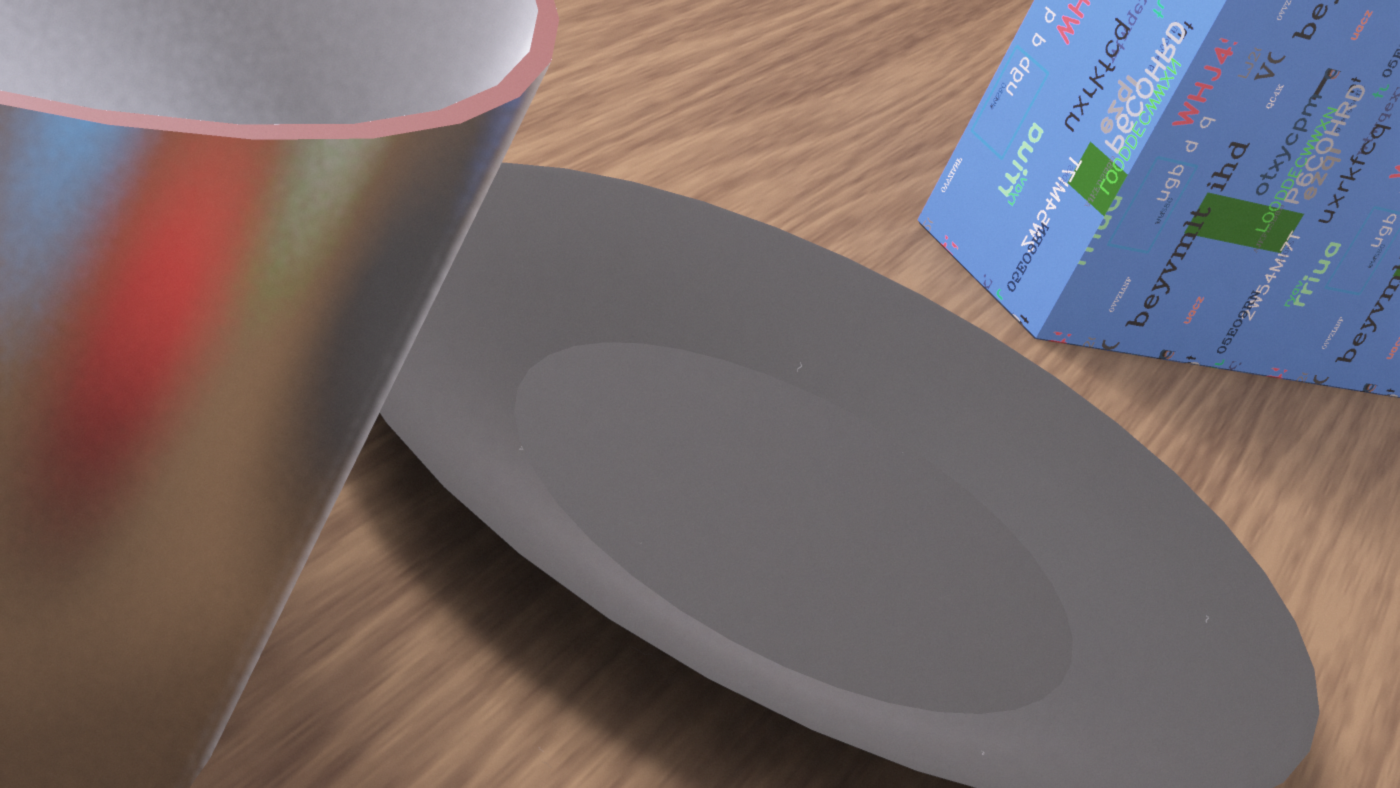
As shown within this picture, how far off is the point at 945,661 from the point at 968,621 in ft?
0.067

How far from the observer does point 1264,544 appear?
629mm

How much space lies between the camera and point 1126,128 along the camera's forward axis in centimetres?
66.2

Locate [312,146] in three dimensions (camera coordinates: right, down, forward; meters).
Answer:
(-0.041, -0.026, 0.282)

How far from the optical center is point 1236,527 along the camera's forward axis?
2.067ft

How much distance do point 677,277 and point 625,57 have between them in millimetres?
165

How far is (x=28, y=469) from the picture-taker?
285 mm

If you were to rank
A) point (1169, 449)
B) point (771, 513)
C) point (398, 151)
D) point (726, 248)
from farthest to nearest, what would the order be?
point (1169, 449) → point (726, 248) → point (771, 513) → point (398, 151)

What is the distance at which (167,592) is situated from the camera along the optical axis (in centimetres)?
31.5

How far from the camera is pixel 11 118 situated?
0.257m

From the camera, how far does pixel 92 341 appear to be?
0.914 feet

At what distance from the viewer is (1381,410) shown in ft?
2.479

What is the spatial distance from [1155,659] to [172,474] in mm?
270

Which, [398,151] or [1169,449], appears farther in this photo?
[1169,449]

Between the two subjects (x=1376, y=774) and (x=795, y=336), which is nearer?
(x=1376, y=774)

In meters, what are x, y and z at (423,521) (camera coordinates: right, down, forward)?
(-0.048, 0.022, 0.465)

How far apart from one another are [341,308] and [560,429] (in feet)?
0.667
